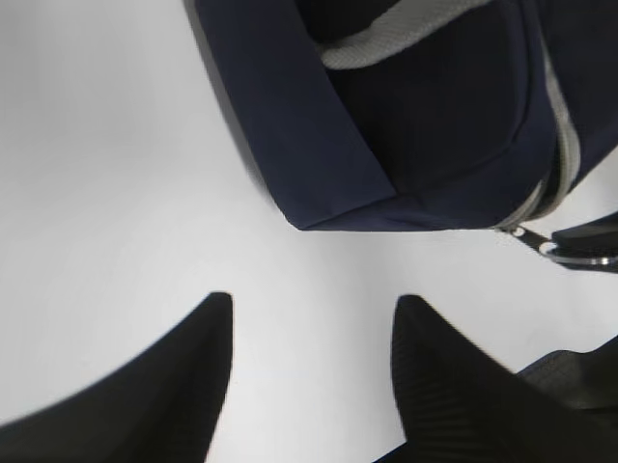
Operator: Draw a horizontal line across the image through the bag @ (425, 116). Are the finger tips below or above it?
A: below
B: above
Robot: A
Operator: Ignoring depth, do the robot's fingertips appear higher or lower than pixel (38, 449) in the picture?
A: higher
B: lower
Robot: A
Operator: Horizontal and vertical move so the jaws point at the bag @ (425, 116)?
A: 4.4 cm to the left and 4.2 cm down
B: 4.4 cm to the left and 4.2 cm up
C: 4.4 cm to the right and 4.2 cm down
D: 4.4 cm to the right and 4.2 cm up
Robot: D
